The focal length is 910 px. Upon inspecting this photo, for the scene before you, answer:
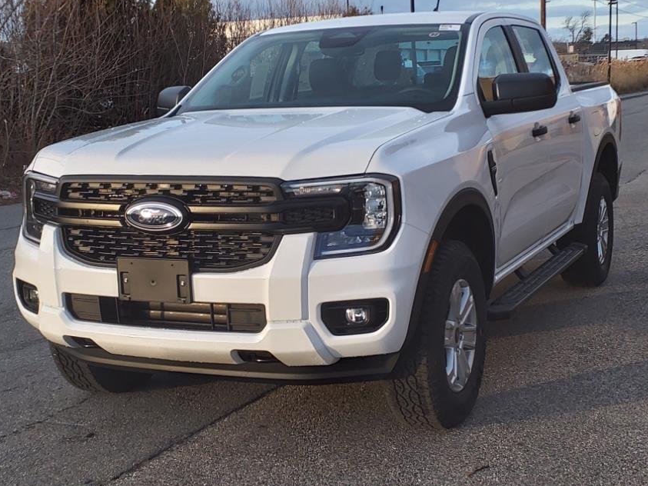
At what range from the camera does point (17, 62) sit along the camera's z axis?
1417 cm

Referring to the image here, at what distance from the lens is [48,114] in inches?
606

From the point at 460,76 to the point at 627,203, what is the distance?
656 cm

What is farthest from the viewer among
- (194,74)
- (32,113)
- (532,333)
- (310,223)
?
(194,74)

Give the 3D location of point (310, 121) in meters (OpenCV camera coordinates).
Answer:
(-0.06, -0.54, 4.09)

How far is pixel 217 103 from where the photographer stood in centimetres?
510

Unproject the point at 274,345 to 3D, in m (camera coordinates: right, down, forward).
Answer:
(-0.18, 0.38, 3.40)

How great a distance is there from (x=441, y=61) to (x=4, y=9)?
36.0ft

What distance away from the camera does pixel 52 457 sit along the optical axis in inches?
149

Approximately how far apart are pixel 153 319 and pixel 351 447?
3.28 feet

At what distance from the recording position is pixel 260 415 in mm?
4218

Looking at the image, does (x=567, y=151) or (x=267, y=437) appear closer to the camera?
(x=267, y=437)

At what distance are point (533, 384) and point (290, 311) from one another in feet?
5.73

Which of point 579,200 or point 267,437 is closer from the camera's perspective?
point 267,437

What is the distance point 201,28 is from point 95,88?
3655 mm

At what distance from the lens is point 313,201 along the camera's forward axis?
338 centimetres

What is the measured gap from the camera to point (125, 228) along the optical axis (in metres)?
3.58

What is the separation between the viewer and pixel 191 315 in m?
3.52

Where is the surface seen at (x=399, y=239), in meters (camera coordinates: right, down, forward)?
(0.28, -0.01, 3.43)

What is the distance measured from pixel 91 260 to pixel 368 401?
150 cm

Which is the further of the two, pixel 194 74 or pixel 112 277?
pixel 194 74

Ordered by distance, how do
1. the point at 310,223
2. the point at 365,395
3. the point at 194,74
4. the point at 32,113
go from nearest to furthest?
the point at 310,223 → the point at 365,395 → the point at 32,113 → the point at 194,74

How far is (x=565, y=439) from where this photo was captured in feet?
12.8
